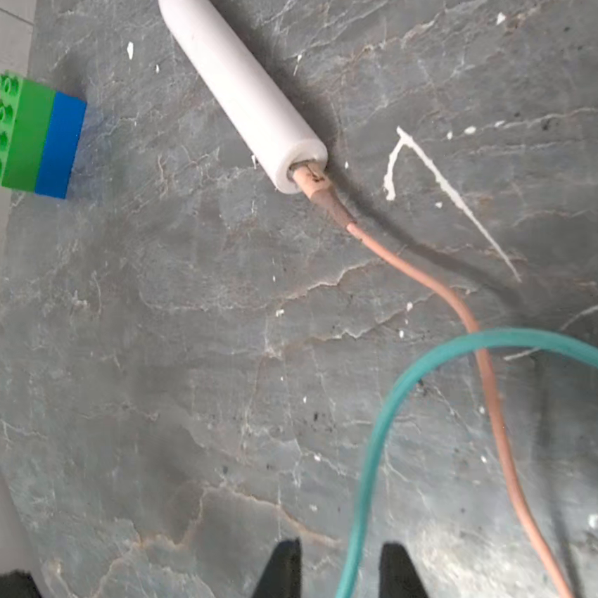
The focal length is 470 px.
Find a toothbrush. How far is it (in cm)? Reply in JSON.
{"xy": [283, 143], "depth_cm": 17.9}
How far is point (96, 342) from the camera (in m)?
0.29
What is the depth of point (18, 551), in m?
0.17
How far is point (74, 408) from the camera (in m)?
0.30
